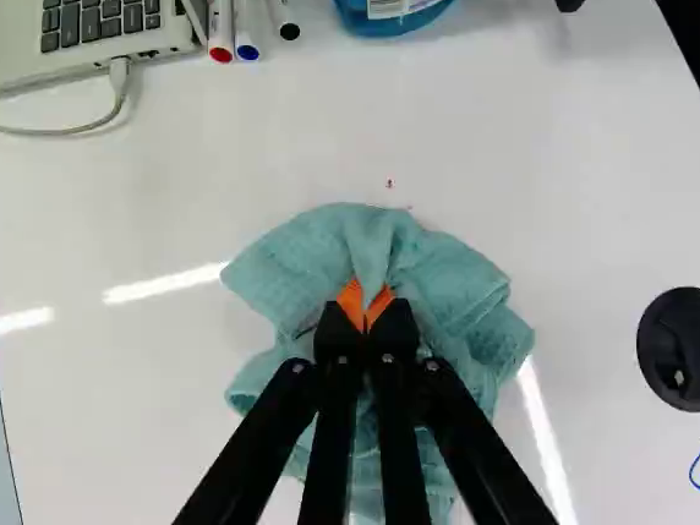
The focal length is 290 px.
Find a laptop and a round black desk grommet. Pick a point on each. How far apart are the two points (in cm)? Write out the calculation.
Laptop: pixel (55, 5), depth ≈ 23.4 cm
Round black desk grommet: pixel (689, 335), depth ≈ 21.0 cm
Offset in the image plane ≈ 57.0 cm
Depth offset = 23.4 − 21.0 = 2.4 cm
Total distance = √(offset in the image plane² + depth offset²) = √(57.0² + 2.4²) = 57.1 cm
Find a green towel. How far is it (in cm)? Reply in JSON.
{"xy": [302, 262], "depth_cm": 19.4}
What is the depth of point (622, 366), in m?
0.207
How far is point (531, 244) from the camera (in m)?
0.220
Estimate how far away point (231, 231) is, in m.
0.221
